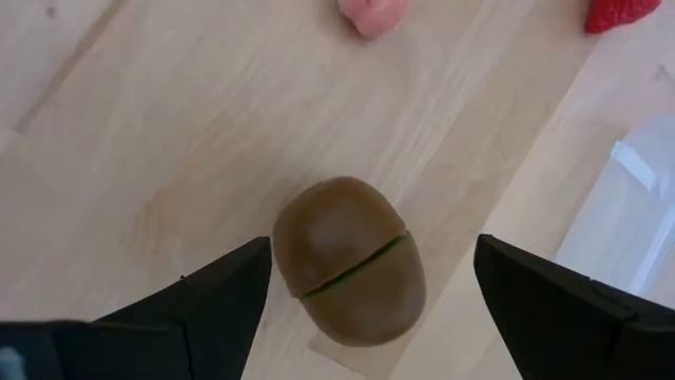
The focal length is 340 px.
**Is pulling the small red strawberry at column 601, row 19 to the left in the photo a way to move it away from the smooth brown oval toy?**
no

**If this image were rotated 180 degrees, on which side of the small red strawberry at column 601, row 19 would the smooth brown oval toy be, left or right?**
right

